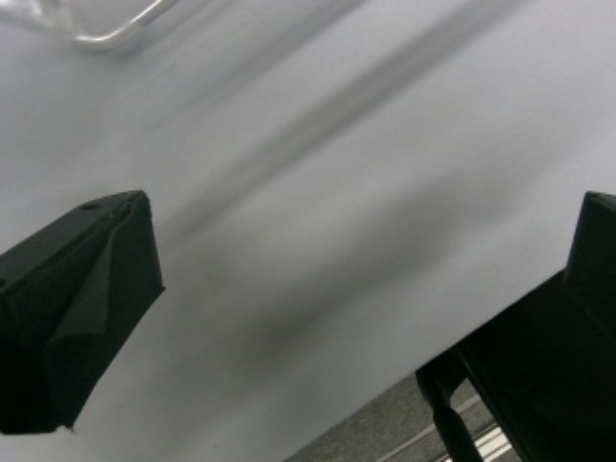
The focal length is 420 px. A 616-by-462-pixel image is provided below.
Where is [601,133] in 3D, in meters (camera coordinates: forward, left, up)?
(0.111, -0.083, 0.028)

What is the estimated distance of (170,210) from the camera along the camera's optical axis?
0.11m

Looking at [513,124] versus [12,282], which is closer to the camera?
[12,282]

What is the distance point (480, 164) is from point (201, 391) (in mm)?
102

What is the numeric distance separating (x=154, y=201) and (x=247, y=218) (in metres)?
0.02

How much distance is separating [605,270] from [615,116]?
5.9 centimetres

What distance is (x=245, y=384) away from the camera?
0.407ft

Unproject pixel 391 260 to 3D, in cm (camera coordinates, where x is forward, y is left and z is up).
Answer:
(11.7, -2.4, -0.8)

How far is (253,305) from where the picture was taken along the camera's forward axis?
117mm

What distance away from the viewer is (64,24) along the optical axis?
9.4 centimetres

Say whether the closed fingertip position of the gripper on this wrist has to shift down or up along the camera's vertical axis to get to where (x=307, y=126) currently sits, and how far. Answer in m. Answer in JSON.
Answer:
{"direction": "up", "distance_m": 0.021}

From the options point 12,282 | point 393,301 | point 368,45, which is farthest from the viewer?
point 393,301

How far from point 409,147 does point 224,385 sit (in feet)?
0.28

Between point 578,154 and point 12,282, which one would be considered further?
point 578,154

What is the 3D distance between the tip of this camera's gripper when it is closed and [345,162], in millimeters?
14

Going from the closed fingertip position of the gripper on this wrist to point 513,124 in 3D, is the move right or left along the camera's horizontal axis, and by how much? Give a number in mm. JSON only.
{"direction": "right", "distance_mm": 41}

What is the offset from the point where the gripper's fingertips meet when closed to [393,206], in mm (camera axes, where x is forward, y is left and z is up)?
(5, -9, 2)

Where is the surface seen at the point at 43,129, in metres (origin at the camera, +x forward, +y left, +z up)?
(0.100, 0.060, 0.023)

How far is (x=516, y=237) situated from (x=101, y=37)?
0.12 meters

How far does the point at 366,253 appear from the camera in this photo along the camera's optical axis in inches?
4.54

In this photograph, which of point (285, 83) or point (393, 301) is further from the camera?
point (393, 301)

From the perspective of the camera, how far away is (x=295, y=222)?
111mm

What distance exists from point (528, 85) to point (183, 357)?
0.12 m

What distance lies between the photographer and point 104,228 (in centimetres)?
7.3

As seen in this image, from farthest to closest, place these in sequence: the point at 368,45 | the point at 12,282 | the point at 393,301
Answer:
the point at 393,301
the point at 368,45
the point at 12,282

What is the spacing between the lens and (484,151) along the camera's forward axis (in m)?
0.11

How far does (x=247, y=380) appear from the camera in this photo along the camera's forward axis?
0.406 feet
